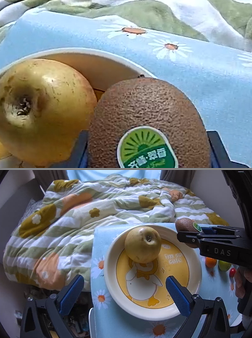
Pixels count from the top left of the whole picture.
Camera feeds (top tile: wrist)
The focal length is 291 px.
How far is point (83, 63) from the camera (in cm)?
20.4
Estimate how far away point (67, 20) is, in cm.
29.9
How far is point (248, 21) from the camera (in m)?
0.441
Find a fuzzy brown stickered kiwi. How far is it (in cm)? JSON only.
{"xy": [150, 162], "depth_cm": 9.1}
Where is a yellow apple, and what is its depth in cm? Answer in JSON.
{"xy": [42, 110], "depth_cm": 15.4}
